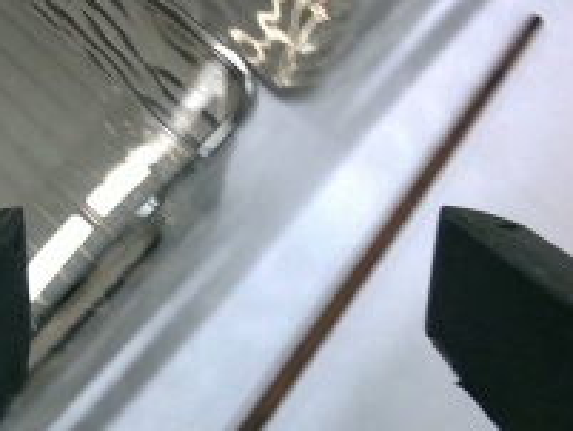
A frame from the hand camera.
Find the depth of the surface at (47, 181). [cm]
19.4 cm.

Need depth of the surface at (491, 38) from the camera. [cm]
23.4 cm.

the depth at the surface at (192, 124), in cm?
20.6 cm.

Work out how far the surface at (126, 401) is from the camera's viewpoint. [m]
0.187 m.

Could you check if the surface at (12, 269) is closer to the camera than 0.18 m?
Yes.

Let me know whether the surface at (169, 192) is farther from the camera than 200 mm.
No.

